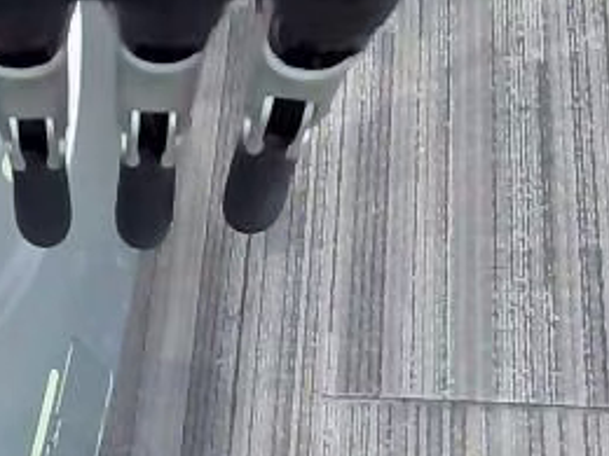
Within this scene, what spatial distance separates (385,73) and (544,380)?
0.317 meters

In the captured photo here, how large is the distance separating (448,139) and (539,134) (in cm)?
6.9

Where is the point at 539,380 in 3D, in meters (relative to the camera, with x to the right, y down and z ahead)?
(0.172, 0.116, 0.590)

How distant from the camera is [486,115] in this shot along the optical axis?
711mm

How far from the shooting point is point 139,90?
0.490 feet

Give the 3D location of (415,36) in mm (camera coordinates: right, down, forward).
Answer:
(93, -167, 765)

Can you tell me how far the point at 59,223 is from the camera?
181 mm

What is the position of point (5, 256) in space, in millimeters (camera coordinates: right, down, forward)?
(-194, 14, 464)

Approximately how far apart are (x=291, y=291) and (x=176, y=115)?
1.633ft

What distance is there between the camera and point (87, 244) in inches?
23.07

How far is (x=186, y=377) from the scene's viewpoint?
2.038ft

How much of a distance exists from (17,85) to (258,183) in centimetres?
5.4

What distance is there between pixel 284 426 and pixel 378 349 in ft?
0.321

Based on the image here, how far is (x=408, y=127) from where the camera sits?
71.7 centimetres

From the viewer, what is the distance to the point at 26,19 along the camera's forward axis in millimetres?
122

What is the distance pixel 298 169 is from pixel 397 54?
0.139 meters

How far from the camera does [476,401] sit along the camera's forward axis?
587mm

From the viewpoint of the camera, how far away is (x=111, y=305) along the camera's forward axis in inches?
24.59
